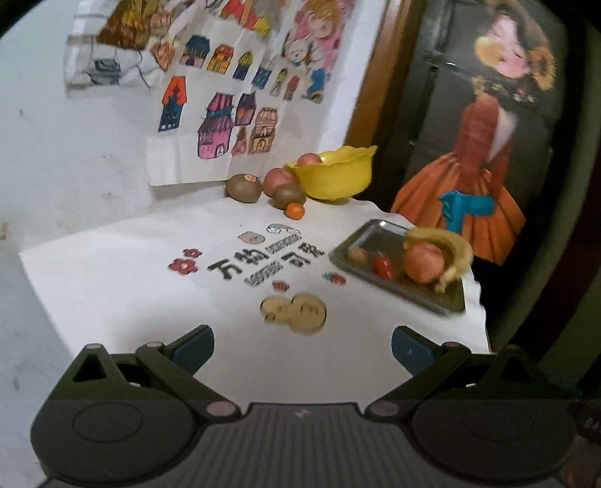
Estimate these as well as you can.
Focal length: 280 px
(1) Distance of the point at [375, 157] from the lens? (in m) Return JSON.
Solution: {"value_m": 0.888}
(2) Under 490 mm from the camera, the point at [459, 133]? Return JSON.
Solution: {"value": false}
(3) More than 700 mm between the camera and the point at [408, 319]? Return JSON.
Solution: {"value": false}
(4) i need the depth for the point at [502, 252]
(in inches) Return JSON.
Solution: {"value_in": 38.8}
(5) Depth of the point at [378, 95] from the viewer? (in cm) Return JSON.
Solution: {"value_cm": 67.6}
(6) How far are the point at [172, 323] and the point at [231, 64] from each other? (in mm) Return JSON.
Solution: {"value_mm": 382}
